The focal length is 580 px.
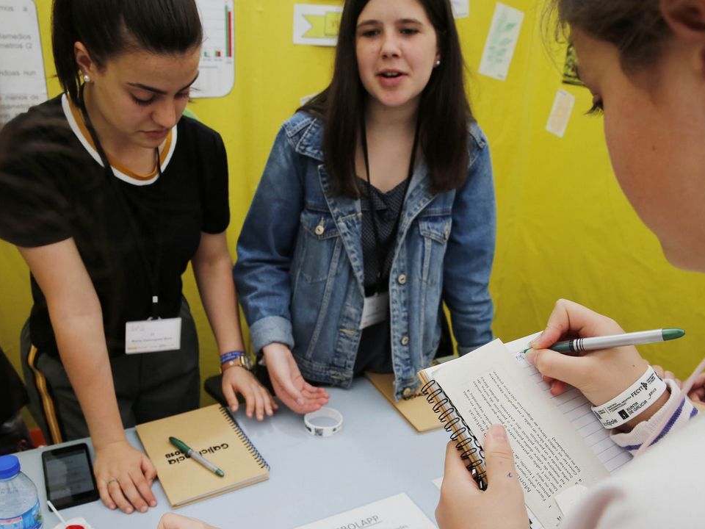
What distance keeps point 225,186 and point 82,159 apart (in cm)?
34

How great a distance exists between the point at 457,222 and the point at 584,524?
3.51 ft

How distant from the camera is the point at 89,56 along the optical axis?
1071 mm

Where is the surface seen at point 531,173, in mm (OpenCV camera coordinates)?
(814, -414, 2675)

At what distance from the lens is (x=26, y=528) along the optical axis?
842 millimetres

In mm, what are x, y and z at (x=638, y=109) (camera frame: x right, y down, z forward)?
(263, -143, 545)

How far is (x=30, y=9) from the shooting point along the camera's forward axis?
1619mm

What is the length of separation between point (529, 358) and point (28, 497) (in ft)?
2.62

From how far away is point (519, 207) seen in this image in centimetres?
274

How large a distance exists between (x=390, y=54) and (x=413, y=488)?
95cm

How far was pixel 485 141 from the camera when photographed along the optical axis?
149cm

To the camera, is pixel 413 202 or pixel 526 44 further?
pixel 526 44

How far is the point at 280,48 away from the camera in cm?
199

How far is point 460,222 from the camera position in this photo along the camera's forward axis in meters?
1.51

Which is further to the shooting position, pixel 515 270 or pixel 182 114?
pixel 515 270

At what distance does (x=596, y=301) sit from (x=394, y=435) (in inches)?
60.0

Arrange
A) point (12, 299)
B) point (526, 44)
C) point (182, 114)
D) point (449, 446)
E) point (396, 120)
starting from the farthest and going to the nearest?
point (526, 44), point (12, 299), point (396, 120), point (182, 114), point (449, 446)

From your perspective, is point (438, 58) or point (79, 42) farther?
point (438, 58)

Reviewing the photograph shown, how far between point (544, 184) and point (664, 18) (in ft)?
7.30

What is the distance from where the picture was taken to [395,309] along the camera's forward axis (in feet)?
4.71

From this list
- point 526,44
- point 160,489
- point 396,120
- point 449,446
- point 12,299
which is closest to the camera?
point 449,446

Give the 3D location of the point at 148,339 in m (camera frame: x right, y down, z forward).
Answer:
(-0.47, 0.17, 1.31)

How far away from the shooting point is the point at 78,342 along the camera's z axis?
1.11 meters
